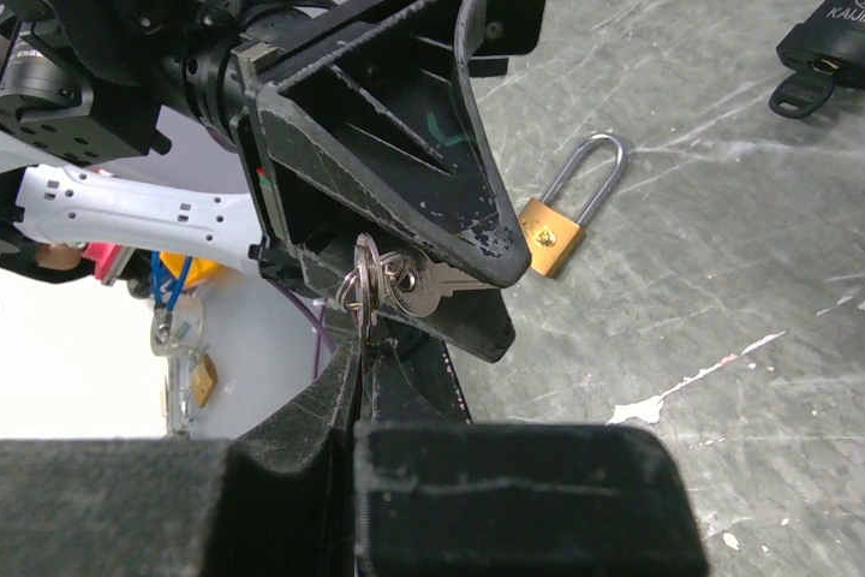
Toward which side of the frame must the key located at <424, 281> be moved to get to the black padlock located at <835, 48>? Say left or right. right
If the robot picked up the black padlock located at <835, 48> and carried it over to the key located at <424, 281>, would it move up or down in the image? down
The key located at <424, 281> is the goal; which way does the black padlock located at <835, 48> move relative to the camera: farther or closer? closer
